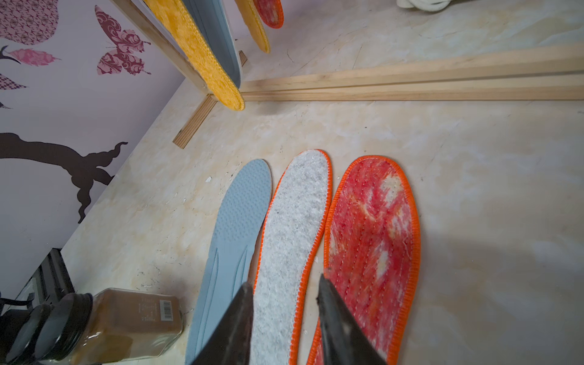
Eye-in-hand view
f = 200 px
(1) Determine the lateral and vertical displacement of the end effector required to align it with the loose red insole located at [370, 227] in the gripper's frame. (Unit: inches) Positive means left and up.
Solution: [-2.9, -1.2]
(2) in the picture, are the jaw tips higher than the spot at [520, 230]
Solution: no
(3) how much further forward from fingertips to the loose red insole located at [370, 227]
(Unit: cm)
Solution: 7.9
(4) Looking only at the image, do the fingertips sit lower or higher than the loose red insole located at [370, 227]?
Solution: lower
